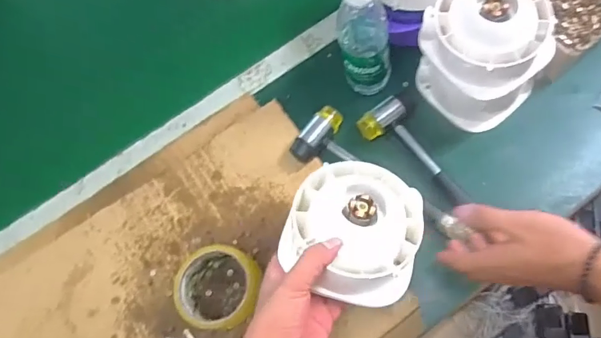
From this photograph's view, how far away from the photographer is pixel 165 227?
61.8 centimetres

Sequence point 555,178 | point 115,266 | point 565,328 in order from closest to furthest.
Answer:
point 555,178, point 115,266, point 565,328

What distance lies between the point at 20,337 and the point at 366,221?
454 millimetres

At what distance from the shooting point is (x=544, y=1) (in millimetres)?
480

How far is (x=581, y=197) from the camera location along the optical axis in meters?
0.52

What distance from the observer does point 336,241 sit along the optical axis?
1.364 feet

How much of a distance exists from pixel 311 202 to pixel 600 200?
1.12m

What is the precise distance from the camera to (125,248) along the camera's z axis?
0.62 m

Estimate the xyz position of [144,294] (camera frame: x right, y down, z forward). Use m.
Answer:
(-0.184, 0.153, 0.596)

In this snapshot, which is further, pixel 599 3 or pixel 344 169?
pixel 599 3

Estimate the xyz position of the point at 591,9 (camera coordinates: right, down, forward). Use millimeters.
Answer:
(405, -223, 581)

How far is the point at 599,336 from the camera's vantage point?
1006 millimetres

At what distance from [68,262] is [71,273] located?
0.048 ft

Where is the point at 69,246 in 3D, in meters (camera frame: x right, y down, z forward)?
(-0.285, 0.098, 0.635)

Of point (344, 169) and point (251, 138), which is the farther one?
point (251, 138)

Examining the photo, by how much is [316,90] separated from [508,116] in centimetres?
26.7

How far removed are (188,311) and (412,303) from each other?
0.25 metres

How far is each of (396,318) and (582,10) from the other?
488mm

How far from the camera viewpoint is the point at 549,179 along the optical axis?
0.55 meters

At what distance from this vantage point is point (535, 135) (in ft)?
1.86

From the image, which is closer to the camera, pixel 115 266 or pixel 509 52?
pixel 509 52

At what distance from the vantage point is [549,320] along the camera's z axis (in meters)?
1.07

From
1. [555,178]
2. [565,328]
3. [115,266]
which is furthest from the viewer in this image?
[565,328]
